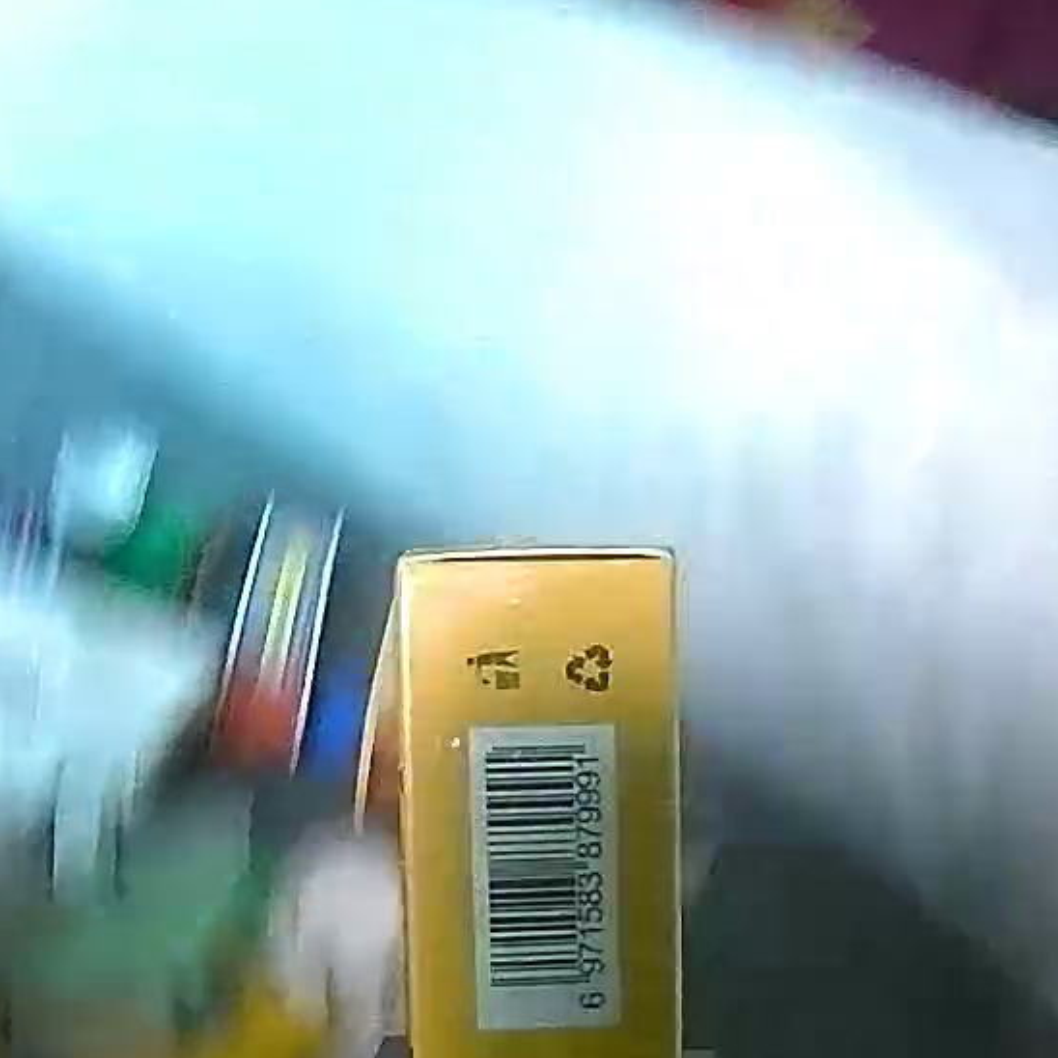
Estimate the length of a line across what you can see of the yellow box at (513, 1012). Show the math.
True span ≈ 2.1 cm
Edge pixels: (409, 1014), (679, 1009)
Span in pixels = √((679 - 409)² + (1014 - 1009)²) = 270 px
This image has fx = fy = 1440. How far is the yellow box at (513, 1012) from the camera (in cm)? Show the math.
Distance = focal length · true span / span in pixels = 1440 · 2.1 / 270 = 11.2 cm
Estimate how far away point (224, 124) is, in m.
0.681
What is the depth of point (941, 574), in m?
0.524
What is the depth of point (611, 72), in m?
0.635
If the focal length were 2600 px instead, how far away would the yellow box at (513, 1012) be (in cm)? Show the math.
Distance = focal length · true span / span in pixels = 2600 · 2.1 / 270 = 20.2 cm
